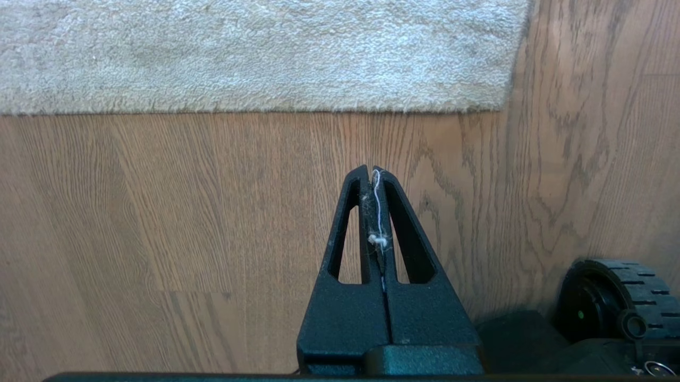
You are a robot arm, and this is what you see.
For this image, is point [164, 307] less than 30 centimetres away from the camera?
A. Yes B. No
B. No
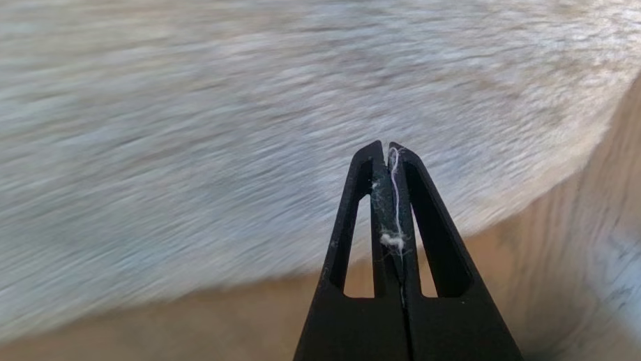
For this image, is point [275, 114] less than 40 centimetres away from the camera?
A. Yes B. No
A. Yes
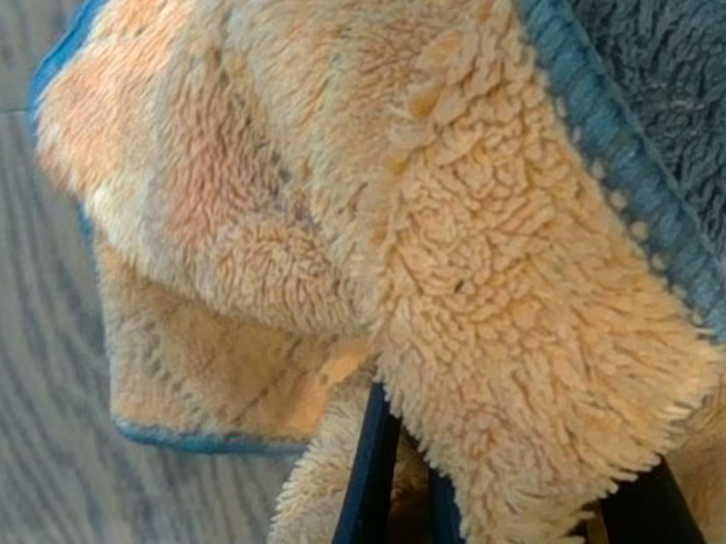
For this image, is point [8, 274] less than 43 centimetres away from the camera?
A. No B. Yes
B. Yes
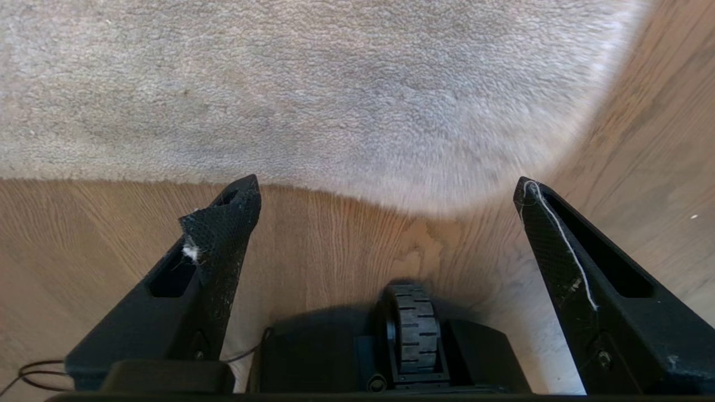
For this image, is the floor at [334, 234] less than 30 centimetres away from the camera?
A. Yes B. No
B. No
